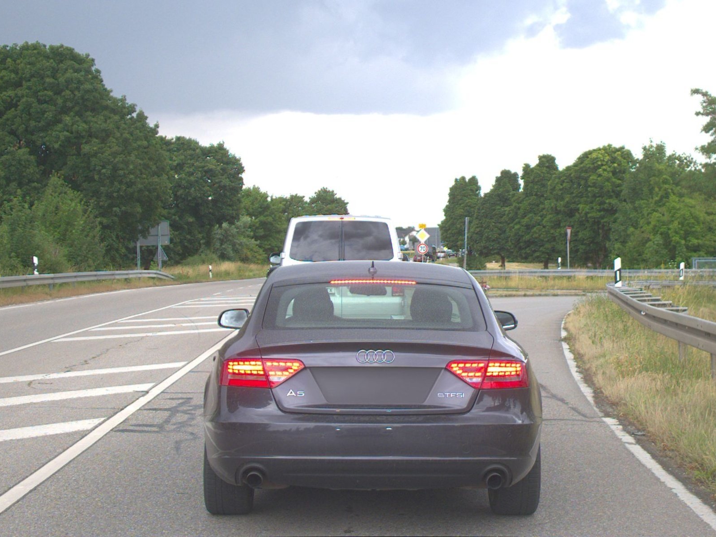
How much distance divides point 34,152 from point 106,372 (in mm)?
57556

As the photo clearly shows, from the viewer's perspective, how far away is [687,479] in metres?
9.95

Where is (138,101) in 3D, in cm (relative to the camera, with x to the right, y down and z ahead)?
(-1119, -846, 7836)

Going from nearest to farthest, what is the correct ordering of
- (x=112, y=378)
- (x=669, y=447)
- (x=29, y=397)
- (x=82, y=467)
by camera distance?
(x=82, y=467)
(x=669, y=447)
(x=29, y=397)
(x=112, y=378)

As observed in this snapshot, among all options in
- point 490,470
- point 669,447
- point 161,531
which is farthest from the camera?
point 669,447

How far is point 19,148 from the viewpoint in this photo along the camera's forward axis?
252 ft

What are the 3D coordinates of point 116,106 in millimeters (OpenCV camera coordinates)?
(-12258, -8184, 77984)

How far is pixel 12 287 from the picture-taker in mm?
44186

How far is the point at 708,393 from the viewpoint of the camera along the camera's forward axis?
13540 millimetres

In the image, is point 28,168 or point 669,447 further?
point 28,168

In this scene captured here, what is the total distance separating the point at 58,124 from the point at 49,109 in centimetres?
91

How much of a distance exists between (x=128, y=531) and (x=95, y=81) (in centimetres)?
7100

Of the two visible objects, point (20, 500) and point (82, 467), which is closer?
point (20, 500)

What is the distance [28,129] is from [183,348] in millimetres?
59569

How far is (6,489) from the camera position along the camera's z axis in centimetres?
942

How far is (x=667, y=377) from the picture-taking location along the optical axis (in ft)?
47.2

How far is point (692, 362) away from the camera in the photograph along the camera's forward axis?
665 inches

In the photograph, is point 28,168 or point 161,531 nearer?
point 161,531

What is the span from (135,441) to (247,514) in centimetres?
380

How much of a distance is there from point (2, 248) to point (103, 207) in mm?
30509

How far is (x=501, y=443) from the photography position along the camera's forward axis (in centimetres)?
741

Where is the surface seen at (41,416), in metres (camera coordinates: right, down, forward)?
(-2.76, 1.28, 13.39)

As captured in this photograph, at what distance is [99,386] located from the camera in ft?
53.1
